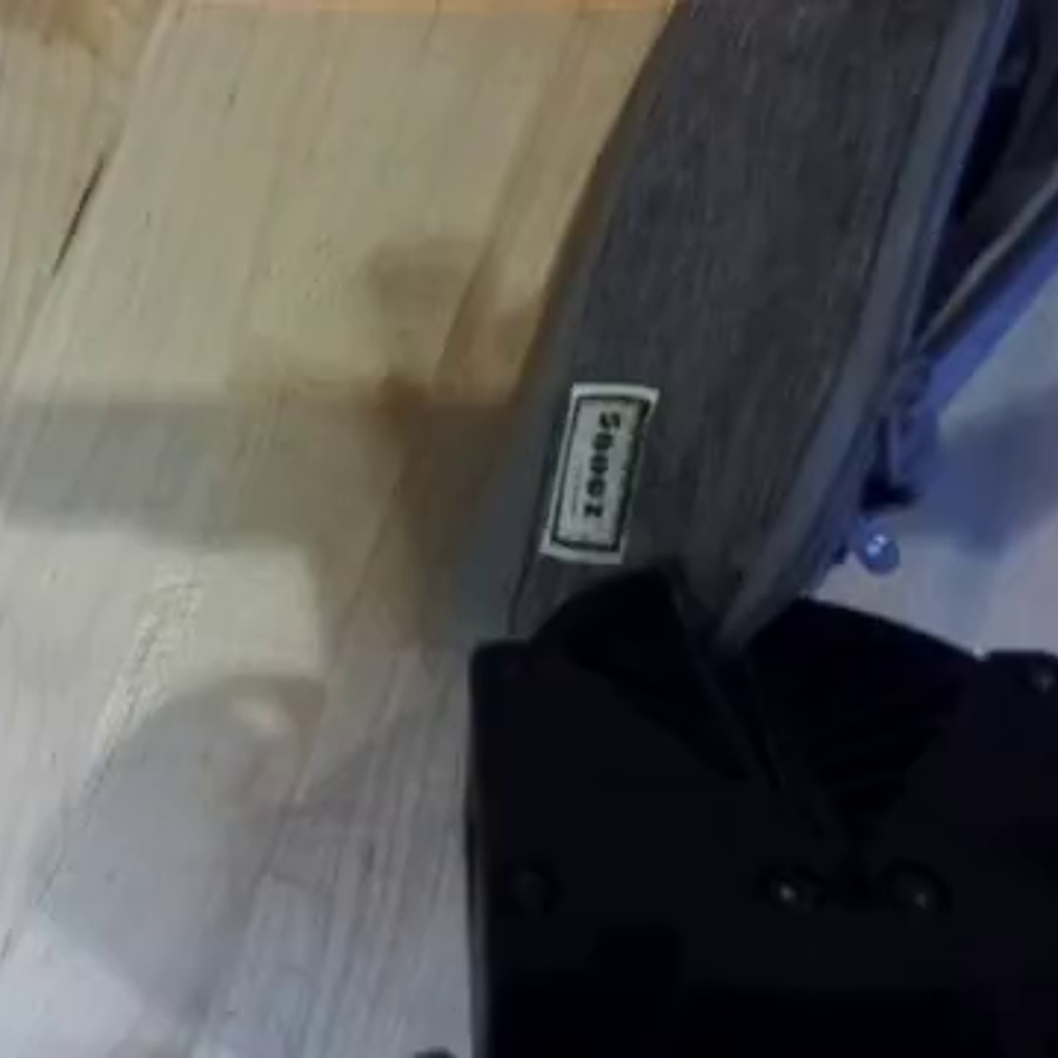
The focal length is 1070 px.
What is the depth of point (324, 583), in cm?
25.3
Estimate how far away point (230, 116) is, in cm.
25.7
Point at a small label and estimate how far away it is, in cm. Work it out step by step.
Position in the image: (609, 468)
Edges: (576, 562), (616, 384)
Size in the image = sqrt((616 - 576)^2 + (562 - 384)^2) = 182 px
Physical size: about 3.5 cm
Distance from the camera = focal length * physical size / size in the image = 1070 * 3.5 / 182 = 20.6 cm
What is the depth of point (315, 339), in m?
0.26
